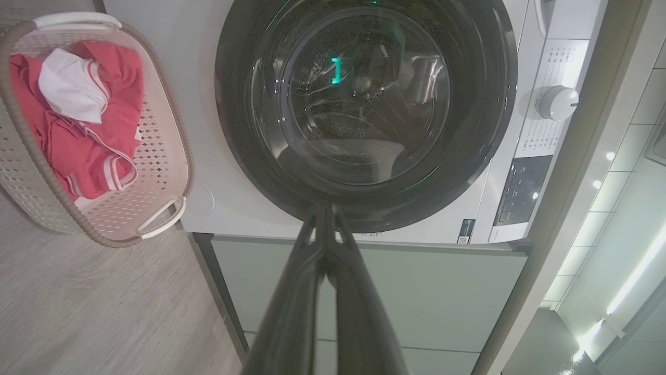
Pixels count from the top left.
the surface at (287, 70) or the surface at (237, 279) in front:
the surface at (287, 70)
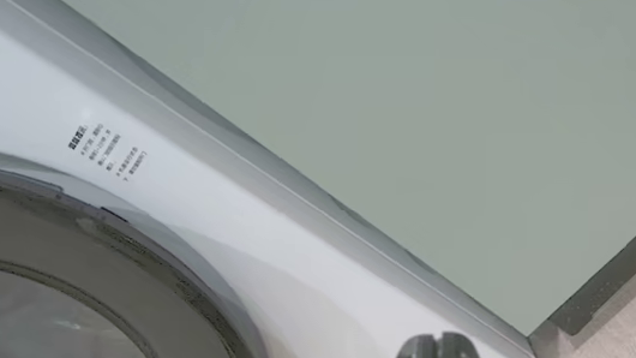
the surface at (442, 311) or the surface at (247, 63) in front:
the surface at (247, 63)
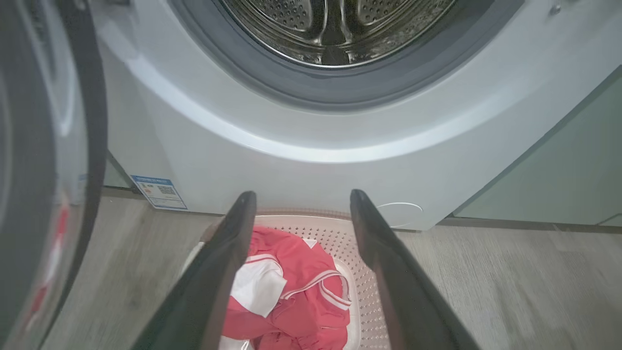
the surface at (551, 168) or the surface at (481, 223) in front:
the surface at (551, 168)
